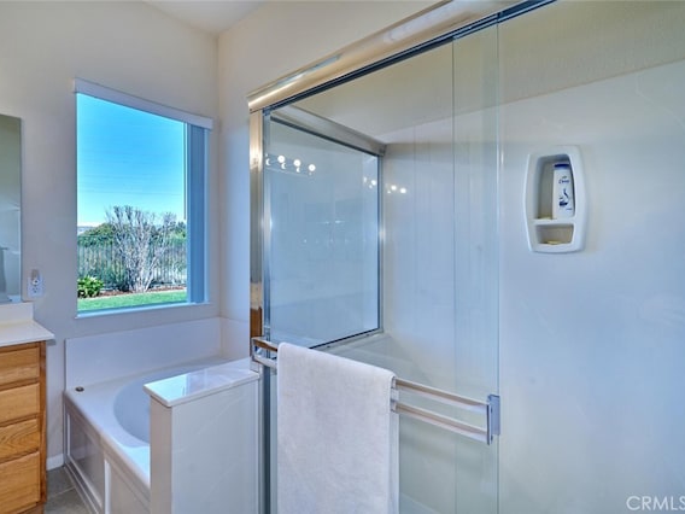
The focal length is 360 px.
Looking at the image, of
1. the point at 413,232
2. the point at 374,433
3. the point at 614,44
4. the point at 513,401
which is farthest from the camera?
the point at 413,232

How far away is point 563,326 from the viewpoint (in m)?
1.37

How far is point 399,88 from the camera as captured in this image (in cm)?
172

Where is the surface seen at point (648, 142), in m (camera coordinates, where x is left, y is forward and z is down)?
(-1.00, 1.20, -0.37)

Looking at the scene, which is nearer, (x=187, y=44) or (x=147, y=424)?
(x=147, y=424)

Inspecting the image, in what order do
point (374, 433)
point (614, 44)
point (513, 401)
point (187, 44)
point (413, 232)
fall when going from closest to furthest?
point (374, 433), point (614, 44), point (513, 401), point (413, 232), point (187, 44)

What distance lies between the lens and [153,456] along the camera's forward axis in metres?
1.18

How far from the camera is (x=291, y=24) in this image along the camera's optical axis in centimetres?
218

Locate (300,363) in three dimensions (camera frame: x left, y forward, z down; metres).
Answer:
(0.14, 1.20, 0.36)

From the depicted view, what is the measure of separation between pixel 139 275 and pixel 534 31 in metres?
2.49

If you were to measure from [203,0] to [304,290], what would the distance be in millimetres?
1973

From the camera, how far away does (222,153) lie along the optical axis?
8.67ft

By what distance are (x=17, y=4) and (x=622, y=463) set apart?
11.0ft

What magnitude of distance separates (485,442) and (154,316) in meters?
2.15

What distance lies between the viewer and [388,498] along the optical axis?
100 centimetres

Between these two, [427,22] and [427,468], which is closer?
[427,22]

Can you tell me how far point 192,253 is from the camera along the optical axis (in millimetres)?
2625

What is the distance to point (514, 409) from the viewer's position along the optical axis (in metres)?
1.50

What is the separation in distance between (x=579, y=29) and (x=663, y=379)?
3.99 ft

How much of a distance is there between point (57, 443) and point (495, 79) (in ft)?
9.19

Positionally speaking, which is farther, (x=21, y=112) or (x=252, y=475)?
(x=21, y=112)

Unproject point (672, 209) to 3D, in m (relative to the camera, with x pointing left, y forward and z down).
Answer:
(-1.04, 1.16, -0.15)

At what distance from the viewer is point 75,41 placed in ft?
6.56
